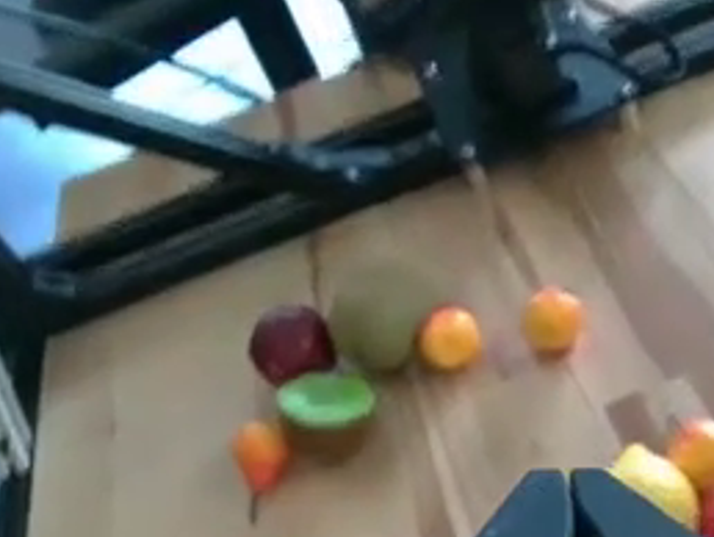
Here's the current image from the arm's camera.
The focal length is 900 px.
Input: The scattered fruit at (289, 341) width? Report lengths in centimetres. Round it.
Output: 4 centimetres
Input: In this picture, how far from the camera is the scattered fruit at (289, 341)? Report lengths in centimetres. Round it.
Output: 48 centimetres
